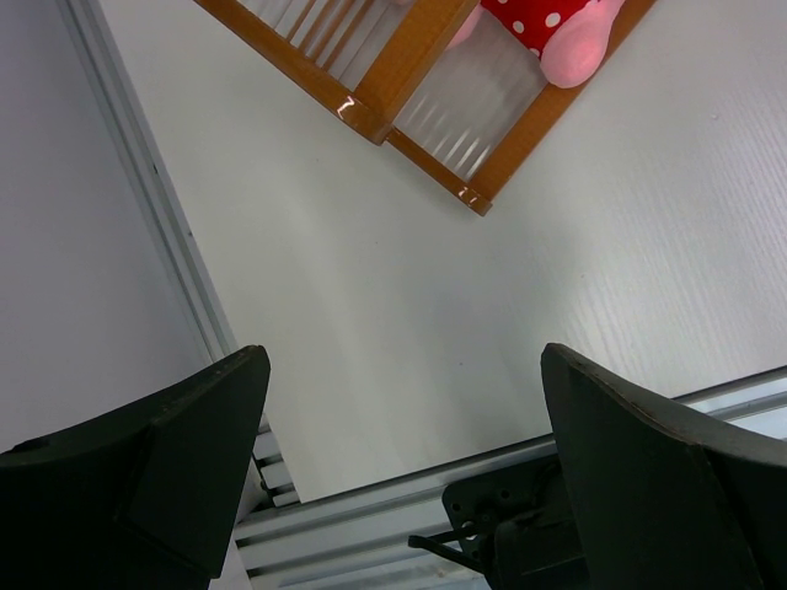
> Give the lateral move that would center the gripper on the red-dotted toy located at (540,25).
0.076 m right.
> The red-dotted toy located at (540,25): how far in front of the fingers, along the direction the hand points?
About 0.209 m.
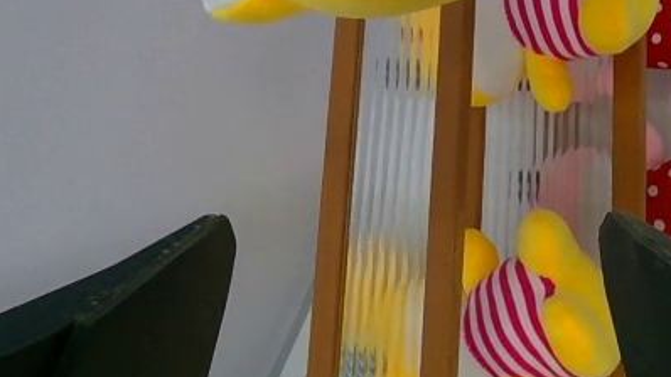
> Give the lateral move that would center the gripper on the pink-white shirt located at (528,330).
0.065 m right.
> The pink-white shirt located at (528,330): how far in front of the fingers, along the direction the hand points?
About 0.079 m.
